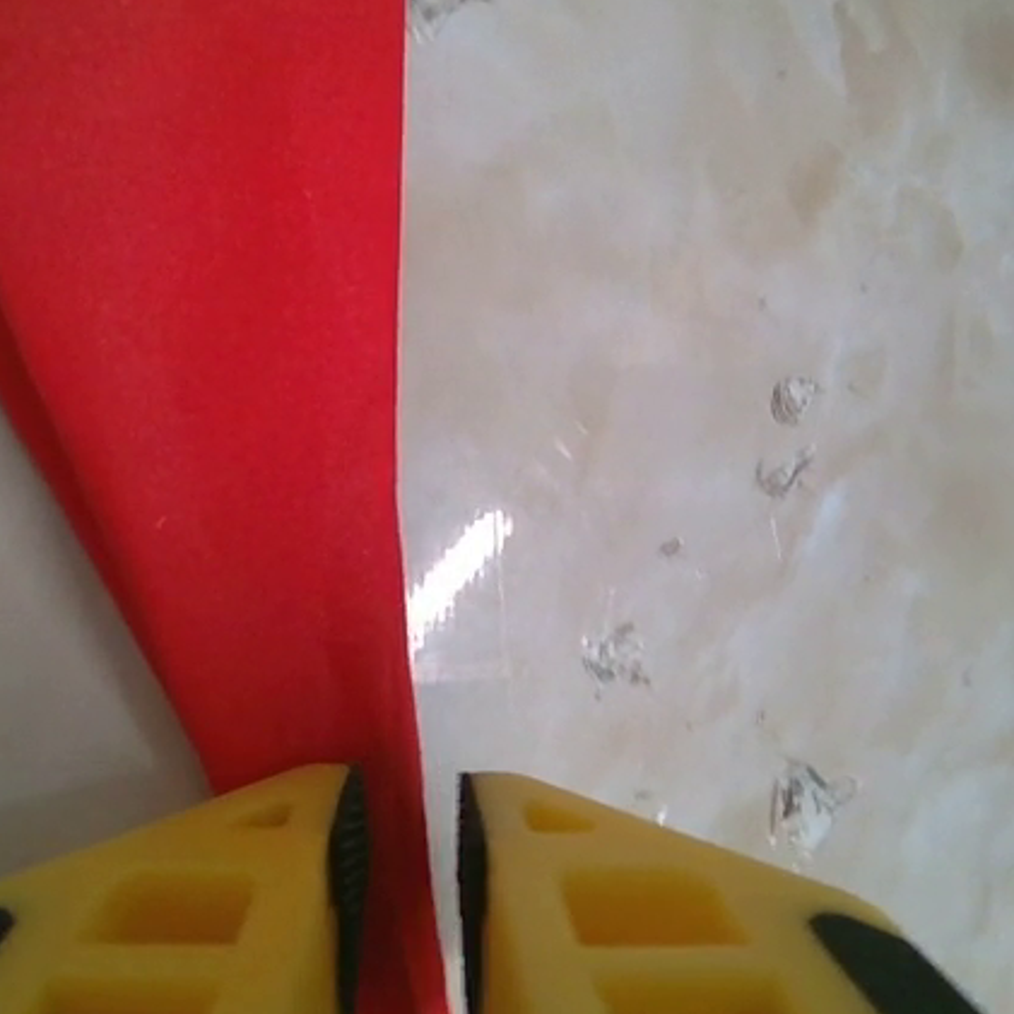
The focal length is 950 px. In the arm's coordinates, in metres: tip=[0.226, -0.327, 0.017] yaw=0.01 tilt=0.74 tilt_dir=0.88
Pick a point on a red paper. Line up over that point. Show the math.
Red paper: at (201, 246)
Where the gripper would land: (395, 810)
Offset right in the picture: about -0.022 m
Offset up in the picture: about 0.053 m
Picture right, in the arm's axes = (cos(yaw), sin(yaw)) = (cos(0.01), sin(0.01)) = (1.000, 0.010)
Picture up, in the arm's axes = (-sin(yaw), cos(yaw)) = (-0.010, 1.000)
Move = offset right * picture right + offset up * picture up = -0.022 * (1.000, 0.010) + 0.053 * (-0.010, 1.000) = (-0.023, 0.053) m
Target = tip + move = (0.226, -0.327) + (-0.023, 0.053) = (0.203, -0.274) m
Length of the move = sqrt((-0.023)^2 + 0.053^2) = 0.058 m
Lined up already (within 0.02 m)? 0.058 >= 0.02, so no
